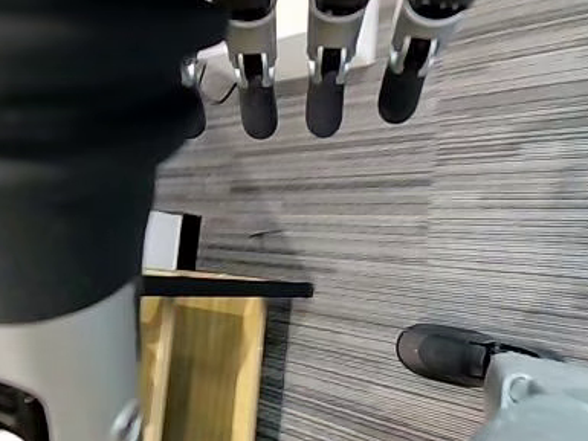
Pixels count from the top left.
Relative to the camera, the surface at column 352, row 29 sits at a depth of 5.7 inches.
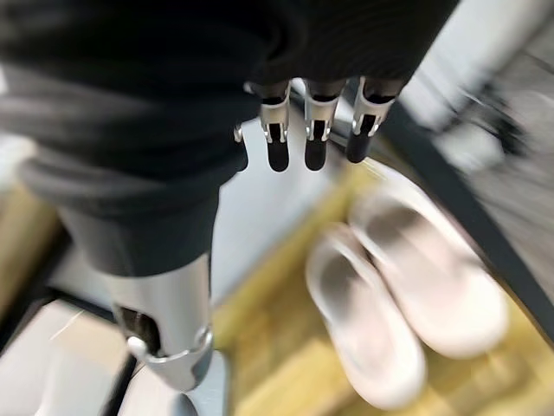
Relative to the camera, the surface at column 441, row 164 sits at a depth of 8.2 inches.
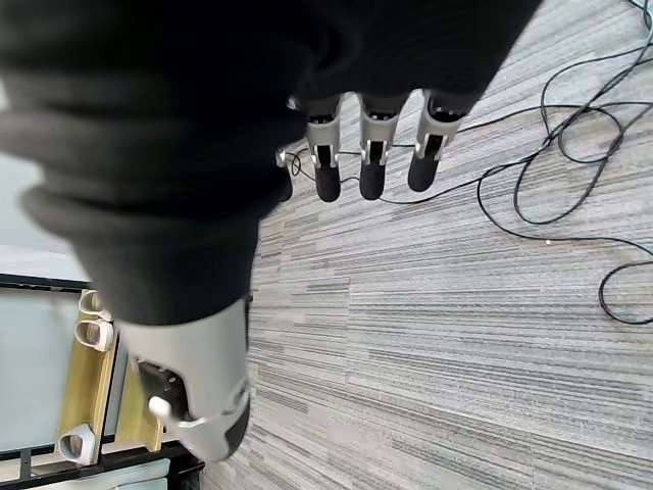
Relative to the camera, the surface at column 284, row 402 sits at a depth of 41.5 inches.
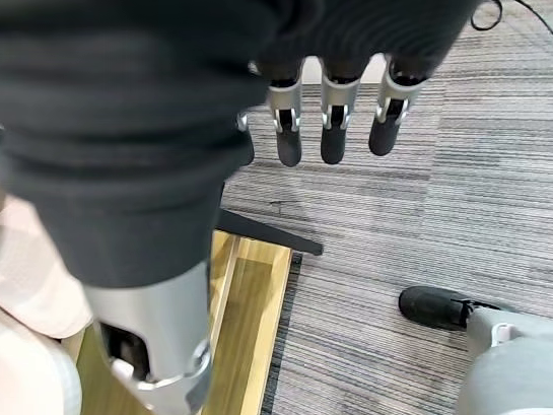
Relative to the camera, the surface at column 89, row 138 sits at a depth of 1.7 inches.
